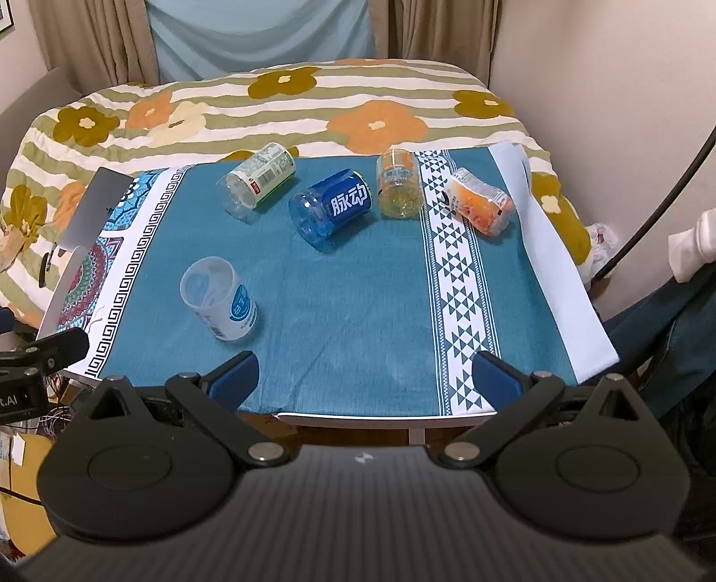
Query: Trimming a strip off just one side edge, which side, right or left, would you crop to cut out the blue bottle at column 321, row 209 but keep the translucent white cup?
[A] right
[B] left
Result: [A] right
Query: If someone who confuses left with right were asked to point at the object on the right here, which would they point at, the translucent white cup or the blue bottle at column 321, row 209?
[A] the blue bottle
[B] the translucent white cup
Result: [B] the translucent white cup
